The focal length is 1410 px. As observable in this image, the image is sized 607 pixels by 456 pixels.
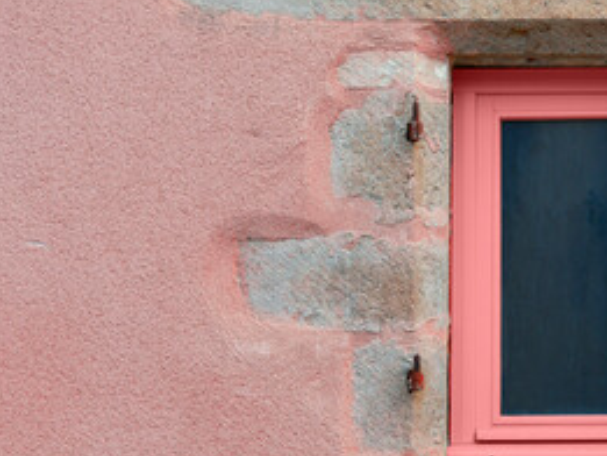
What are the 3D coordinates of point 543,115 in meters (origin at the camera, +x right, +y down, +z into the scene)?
(0.50, -0.24, 2.96)

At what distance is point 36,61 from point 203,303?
1.99 feet

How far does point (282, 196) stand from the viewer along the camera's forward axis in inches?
111

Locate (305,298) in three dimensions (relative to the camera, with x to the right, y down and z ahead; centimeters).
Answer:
(0, 14, 279)

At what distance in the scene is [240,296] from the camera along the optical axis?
9.22ft

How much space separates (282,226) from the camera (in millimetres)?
2814

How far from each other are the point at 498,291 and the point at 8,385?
101 centimetres

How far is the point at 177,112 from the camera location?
2850 millimetres

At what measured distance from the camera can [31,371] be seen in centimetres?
281

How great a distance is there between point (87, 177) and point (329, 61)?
538mm

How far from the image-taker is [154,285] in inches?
110

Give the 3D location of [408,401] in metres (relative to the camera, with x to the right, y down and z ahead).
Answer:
(0.21, 0.34, 2.76)

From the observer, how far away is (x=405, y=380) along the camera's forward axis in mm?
2762

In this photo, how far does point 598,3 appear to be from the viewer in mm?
2817

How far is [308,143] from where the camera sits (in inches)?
111

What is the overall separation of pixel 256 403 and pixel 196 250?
33 centimetres

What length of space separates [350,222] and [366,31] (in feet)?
1.27

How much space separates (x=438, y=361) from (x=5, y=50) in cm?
108
